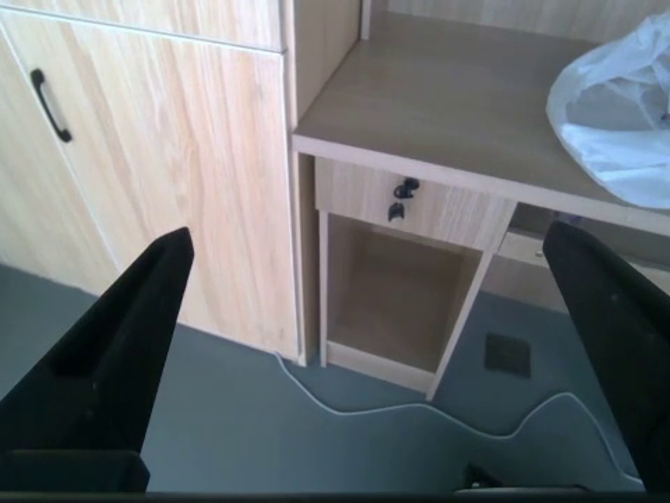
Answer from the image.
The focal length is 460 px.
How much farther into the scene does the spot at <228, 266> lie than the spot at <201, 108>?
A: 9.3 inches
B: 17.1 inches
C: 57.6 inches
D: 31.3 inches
A
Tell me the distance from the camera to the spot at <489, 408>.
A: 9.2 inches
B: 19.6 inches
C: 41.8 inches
C
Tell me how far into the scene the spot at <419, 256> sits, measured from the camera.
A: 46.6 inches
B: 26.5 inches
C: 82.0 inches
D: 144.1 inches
A
